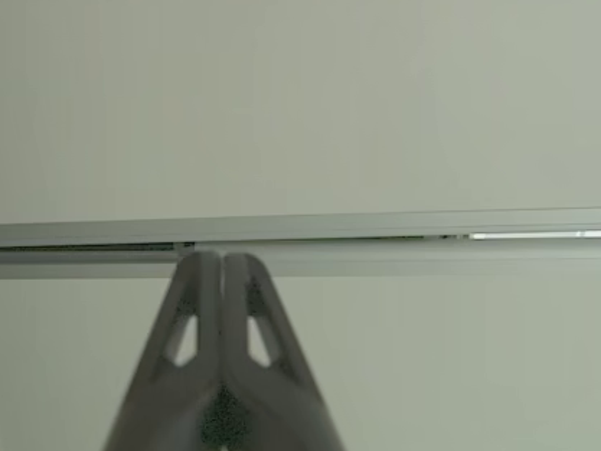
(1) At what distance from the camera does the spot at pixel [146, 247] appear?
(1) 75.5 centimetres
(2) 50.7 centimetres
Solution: 1
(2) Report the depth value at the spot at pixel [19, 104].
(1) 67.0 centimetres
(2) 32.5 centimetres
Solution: 1
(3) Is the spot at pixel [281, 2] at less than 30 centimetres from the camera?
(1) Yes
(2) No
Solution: 2
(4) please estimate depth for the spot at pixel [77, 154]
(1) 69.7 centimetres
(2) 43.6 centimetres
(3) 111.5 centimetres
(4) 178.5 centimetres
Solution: 1
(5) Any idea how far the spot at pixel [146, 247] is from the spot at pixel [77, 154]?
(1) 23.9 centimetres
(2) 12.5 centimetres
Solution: 2
